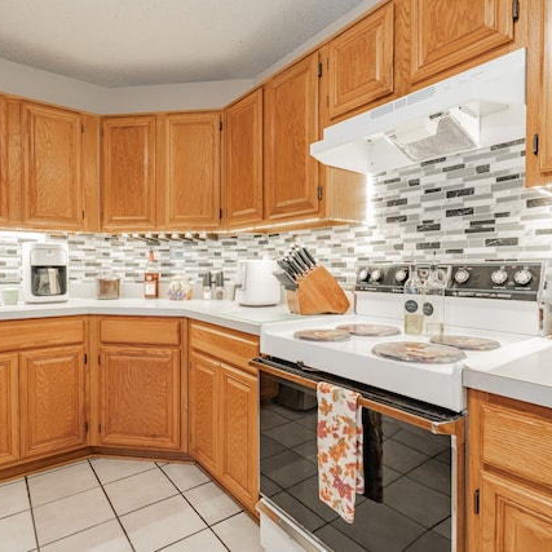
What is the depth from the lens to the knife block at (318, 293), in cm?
188.7
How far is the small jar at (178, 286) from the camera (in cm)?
271.7
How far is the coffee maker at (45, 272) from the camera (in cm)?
235.7
